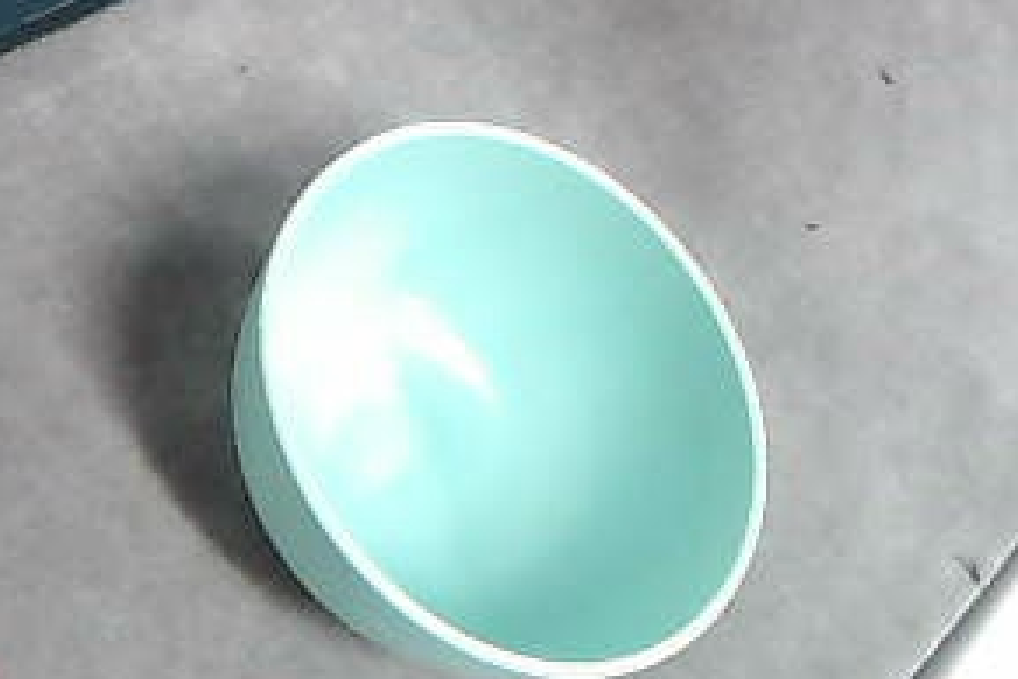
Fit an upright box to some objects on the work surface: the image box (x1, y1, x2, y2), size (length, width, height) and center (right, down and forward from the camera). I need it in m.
1. mint green bowl: [234, 122, 766, 679]; [0.120, 0.117, 0.055]; [-0.010, 0.018, 0.347] m

